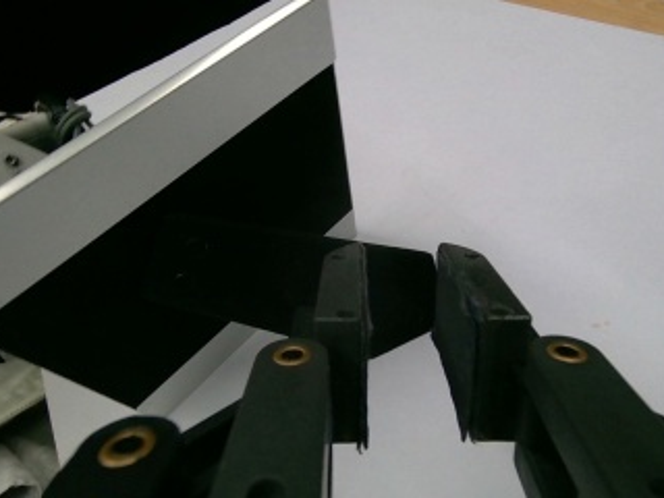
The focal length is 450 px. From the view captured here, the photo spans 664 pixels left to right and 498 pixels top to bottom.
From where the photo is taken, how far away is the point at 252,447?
0.05 m

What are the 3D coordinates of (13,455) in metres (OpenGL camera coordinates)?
(-0.228, -0.148, -0.338)

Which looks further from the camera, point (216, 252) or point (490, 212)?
point (490, 212)

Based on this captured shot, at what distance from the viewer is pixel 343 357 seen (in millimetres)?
74

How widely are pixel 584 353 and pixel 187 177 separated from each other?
0.476 ft

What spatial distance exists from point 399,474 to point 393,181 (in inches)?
7.49

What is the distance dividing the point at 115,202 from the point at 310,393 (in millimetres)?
122

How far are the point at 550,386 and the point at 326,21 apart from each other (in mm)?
163

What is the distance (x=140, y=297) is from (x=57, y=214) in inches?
1.97

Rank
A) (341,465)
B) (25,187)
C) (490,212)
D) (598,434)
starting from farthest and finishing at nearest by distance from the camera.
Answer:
(490,212) > (341,465) > (25,187) > (598,434)

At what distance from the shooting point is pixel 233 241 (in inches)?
6.59

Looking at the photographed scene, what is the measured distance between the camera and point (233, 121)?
0.17 m

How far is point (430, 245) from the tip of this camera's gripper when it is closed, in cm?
16.7

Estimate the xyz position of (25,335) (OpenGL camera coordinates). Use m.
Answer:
(-0.102, -0.029, -0.156)

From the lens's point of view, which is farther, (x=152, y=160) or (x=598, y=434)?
(x=152, y=160)

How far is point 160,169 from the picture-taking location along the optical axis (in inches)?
6.32

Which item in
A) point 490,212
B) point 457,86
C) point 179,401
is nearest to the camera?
point 179,401

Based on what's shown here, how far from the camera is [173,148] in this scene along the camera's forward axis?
0.16m

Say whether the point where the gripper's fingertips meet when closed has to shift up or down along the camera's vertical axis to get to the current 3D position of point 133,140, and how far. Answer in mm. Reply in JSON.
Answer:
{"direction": "up", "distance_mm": 41}

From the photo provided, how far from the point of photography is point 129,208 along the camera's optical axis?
0.16 m

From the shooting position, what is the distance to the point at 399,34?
0.46 m

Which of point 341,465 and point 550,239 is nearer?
point 341,465

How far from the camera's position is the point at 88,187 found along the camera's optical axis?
5.77 inches

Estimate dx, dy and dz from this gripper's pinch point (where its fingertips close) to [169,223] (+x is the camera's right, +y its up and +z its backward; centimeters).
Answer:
(-7.7, 1.6, -6.1)

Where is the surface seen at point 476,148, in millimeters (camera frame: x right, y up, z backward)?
(104, 72, -317)

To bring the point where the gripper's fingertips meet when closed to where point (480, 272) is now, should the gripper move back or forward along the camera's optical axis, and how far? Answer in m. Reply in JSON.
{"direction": "back", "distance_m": 0.025}

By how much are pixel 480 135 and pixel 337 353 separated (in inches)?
11.42
